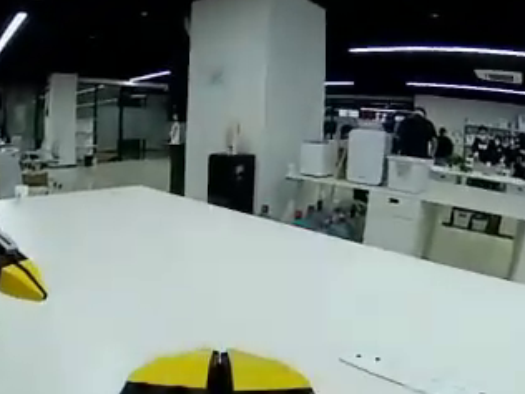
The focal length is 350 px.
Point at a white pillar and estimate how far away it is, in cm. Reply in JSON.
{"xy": [245, 92], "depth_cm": 297.8}
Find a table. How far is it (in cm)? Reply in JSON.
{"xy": [211, 275], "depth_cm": 85.6}
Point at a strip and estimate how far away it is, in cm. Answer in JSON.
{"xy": [414, 381], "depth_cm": 42.1}
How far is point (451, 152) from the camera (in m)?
4.685
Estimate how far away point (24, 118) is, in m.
5.475
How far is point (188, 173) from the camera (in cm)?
349.8
